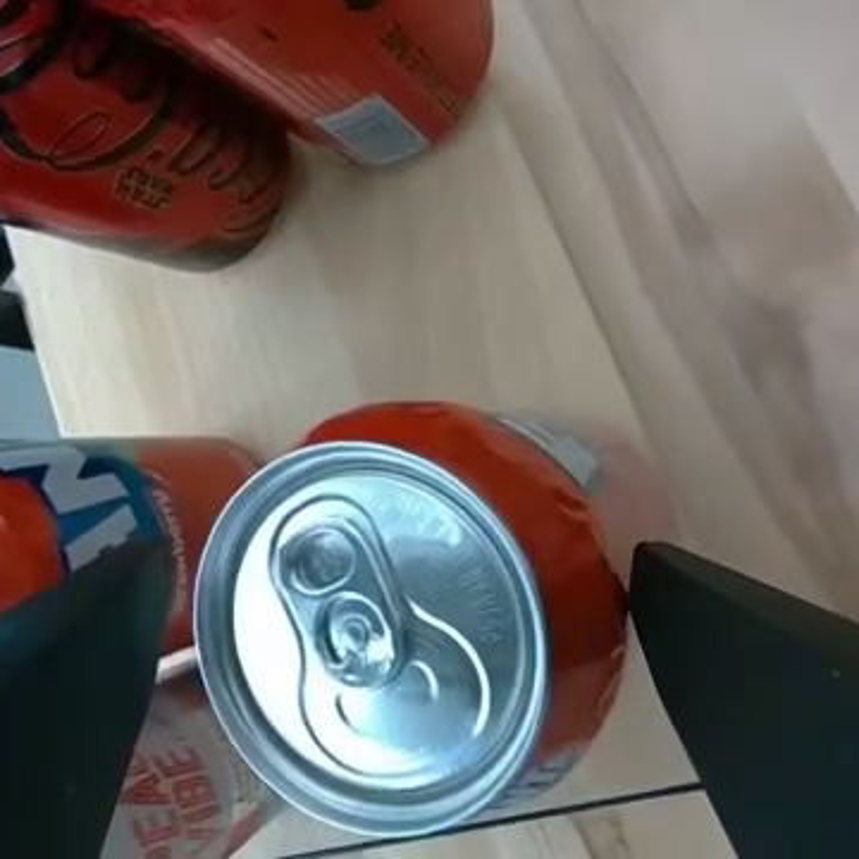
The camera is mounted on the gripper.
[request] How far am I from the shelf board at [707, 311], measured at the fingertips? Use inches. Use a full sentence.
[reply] The Euclidean distance from the gripper fingertips to the shelf board at [707, 311] is 6.8 in.
